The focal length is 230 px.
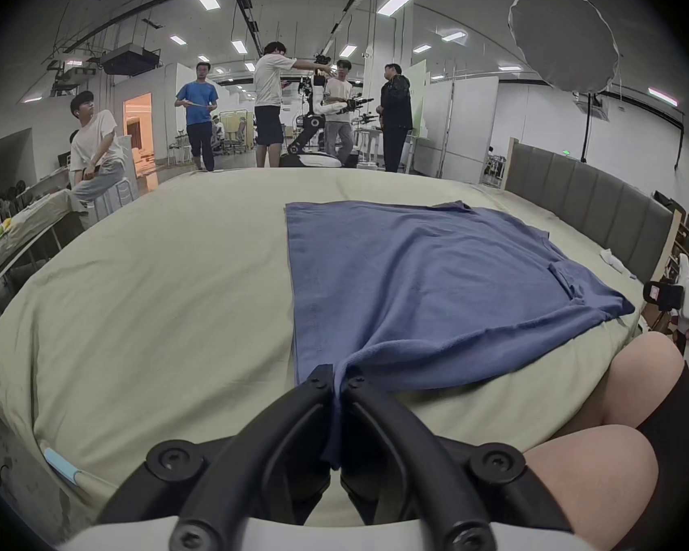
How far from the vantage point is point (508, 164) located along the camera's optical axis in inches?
46.58

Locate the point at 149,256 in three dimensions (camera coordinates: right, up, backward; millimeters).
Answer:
(-308, 27, -277)

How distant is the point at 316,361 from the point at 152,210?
2.015 feet

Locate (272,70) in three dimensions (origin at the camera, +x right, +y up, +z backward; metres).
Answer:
(-0.706, 2.080, -1.636)

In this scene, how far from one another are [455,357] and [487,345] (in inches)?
1.68

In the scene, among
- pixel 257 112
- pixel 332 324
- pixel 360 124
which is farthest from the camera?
pixel 360 124

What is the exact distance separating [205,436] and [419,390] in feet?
0.51

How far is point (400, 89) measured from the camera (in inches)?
73.96

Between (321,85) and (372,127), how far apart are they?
1.74 m

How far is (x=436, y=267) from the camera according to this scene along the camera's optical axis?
31.0cm

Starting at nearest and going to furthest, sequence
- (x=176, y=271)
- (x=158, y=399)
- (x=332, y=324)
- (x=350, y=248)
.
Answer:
1. (x=158, y=399)
2. (x=332, y=324)
3. (x=176, y=271)
4. (x=350, y=248)

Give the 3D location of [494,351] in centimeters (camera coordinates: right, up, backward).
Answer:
(13.7, -7.0, -17.5)

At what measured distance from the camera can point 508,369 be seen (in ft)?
0.55

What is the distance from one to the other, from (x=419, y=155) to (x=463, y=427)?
4693 mm

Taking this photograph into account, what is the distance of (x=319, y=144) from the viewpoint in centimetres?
248.6

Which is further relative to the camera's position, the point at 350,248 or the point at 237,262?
the point at 350,248

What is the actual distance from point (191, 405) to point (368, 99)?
2716mm

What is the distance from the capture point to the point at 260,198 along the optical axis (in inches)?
20.95

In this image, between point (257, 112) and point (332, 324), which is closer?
point (332, 324)

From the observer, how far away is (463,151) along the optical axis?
9.119ft

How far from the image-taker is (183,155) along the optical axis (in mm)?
4513

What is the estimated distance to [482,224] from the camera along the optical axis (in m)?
0.49

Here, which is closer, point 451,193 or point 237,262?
point 237,262
